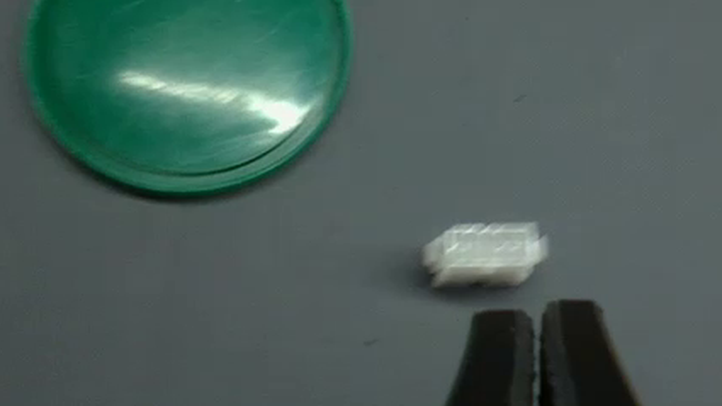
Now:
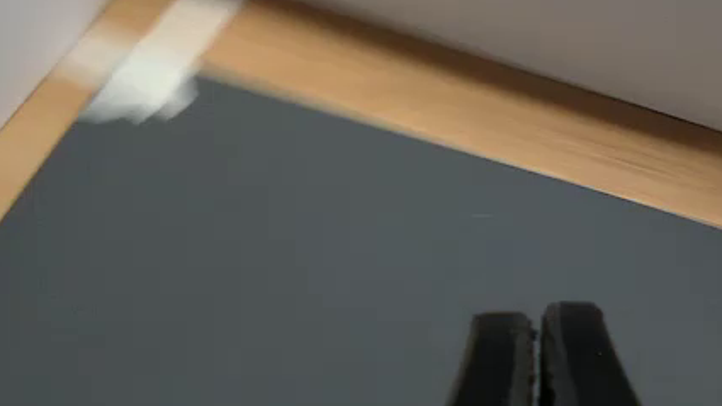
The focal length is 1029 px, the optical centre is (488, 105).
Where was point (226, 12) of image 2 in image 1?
out of view
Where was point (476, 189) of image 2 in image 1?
out of view
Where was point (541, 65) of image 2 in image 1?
out of view
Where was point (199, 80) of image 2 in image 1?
out of view
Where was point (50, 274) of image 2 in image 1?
out of view
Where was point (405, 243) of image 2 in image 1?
out of view
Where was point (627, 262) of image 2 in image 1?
out of view
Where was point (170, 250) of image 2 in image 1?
out of view
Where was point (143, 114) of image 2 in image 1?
out of view
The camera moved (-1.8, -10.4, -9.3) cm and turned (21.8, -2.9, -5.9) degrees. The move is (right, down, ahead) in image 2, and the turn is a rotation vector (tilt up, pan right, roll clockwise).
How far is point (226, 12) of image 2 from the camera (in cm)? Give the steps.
In image 1: out of view, so can't triangulate
Depth by eye ≈ 56.5 cm
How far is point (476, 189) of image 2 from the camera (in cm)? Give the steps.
In image 1: out of view, so can't triangulate
Depth by eye ≈ 51.2 cm
